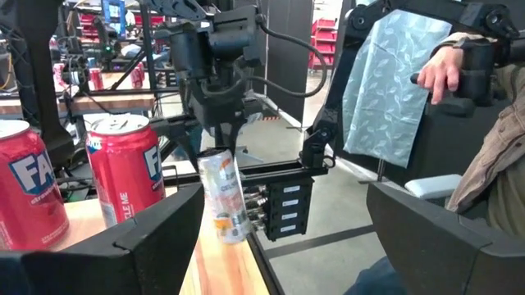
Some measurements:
Tell me the along-axis distance from the gripper's tips to the red can at (123, 140).
Answer:
about 5.2 inches
what sideways move puts the gripper in line with the red can at (123, 140)?
Answer:
left: 5.5 inches
